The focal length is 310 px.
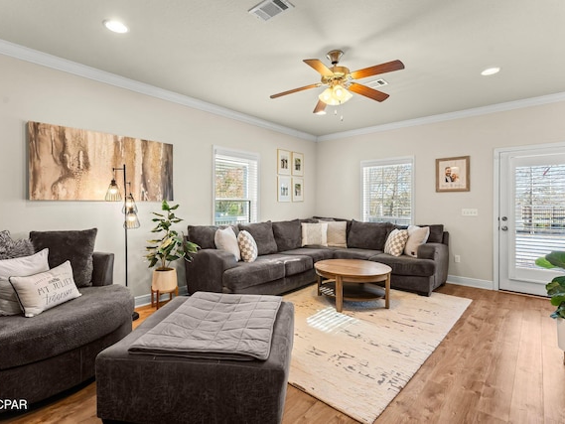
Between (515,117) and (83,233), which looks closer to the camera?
(83,233)

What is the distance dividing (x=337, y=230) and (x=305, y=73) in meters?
2.80

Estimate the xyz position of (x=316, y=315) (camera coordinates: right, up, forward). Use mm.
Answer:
(358, -1104, 3339)

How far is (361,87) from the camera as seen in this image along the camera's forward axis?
2929 mm

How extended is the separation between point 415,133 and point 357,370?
4083 mm

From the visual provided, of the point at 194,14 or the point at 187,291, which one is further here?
the point at 187,291

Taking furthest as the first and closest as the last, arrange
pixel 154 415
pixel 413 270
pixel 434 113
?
pixel 434 113
pixel 413 270
pixel 154 415

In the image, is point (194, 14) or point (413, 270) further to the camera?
point (413, 270)

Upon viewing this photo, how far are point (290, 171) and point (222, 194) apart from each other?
1.64 m

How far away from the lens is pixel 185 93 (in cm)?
389

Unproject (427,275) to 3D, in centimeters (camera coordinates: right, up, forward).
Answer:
(182, -80, 398)

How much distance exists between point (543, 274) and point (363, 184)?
111 inches

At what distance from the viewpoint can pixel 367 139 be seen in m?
5.66

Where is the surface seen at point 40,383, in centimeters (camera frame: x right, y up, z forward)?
(-140, -100, 176)

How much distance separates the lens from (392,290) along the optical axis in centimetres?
426

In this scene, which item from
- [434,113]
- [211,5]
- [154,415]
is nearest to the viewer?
[154,415]

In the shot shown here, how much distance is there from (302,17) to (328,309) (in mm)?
2834

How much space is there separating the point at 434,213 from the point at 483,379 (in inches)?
125

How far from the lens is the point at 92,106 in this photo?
318 centimetres

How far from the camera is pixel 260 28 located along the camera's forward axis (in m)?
2.44

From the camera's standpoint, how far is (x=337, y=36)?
2.57 m

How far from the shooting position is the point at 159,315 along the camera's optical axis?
2057mm

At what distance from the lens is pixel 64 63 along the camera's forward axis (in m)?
2.92
